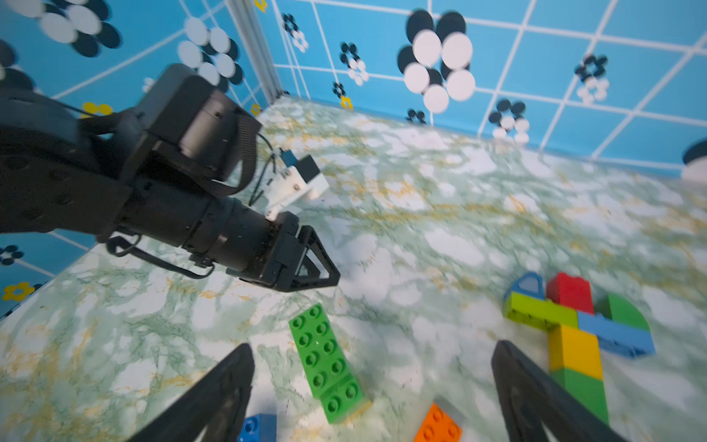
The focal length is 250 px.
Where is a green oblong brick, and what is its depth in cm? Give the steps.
Position in the image: (323, 363)
Opposite edges: (300, 359), (337, 342)
Apparent size = √((337 − 300)² + (359 − 342)²) = 41 px
True size ≈ 3.0 cm
Distance from the camera = focal length × true size ÷ apparent size = 250 × 3.0 ÷ 41 = 18.3 cm
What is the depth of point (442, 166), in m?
0.453
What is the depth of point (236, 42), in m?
0.583
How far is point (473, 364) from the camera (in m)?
0.268
